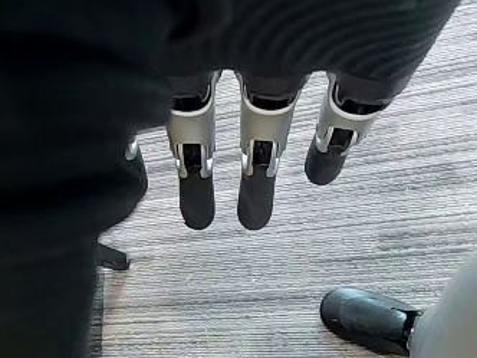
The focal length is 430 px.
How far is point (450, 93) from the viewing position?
570 mm

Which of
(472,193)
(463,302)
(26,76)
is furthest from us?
(472,193)

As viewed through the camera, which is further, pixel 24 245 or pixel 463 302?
pixel 463 302

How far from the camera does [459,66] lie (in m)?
0.578

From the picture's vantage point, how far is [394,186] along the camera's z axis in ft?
1.813

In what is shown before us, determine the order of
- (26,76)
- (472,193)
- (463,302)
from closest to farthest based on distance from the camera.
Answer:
(26,76) < (463,302) < (472,193)

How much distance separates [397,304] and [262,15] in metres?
0.490

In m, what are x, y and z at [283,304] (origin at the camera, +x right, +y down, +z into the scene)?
(0.058, 0.161, 0.544)

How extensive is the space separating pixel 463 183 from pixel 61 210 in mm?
562

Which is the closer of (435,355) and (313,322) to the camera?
(435,355)

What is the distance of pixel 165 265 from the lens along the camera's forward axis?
60.7 cm

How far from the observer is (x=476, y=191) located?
52.3cm

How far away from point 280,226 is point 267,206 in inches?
15.76

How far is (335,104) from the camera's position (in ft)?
0.406

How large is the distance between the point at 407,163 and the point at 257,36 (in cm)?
53.0

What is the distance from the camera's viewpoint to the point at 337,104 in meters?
0.124

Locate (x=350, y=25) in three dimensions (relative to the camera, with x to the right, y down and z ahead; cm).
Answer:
(1.7, -2.3, 7.1)

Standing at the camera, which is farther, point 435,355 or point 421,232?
point 421,232

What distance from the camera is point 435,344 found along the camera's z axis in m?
0.175

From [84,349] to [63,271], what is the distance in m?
0.014

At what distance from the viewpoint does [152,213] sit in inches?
25.17

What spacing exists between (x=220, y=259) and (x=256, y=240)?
0.056m

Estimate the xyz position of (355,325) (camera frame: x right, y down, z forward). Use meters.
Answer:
(0.137, 0.171, 0.490)
